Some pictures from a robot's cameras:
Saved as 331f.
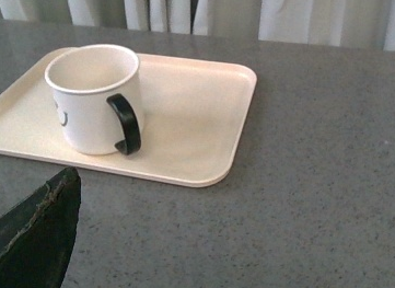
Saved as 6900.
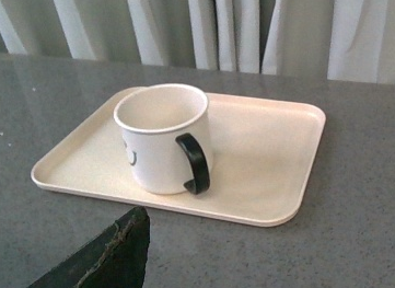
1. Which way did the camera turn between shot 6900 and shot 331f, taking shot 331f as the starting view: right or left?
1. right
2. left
2
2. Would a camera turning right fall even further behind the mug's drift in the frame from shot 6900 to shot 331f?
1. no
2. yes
2
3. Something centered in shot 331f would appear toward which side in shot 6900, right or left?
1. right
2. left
1
